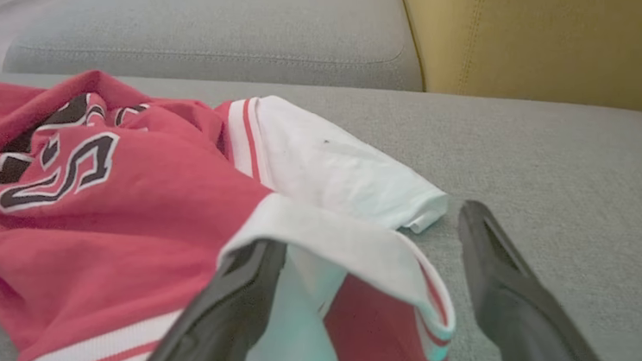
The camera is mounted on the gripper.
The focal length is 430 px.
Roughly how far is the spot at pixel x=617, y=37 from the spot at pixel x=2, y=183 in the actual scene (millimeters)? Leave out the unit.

533

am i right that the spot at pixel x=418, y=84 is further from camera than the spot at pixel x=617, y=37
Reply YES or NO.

YES

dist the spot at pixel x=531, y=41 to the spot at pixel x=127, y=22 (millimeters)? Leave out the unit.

498

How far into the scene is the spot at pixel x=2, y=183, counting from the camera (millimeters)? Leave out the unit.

218

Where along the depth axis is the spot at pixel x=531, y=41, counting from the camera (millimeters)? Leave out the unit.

437

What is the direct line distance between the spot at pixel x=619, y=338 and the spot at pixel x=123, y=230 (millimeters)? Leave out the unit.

206

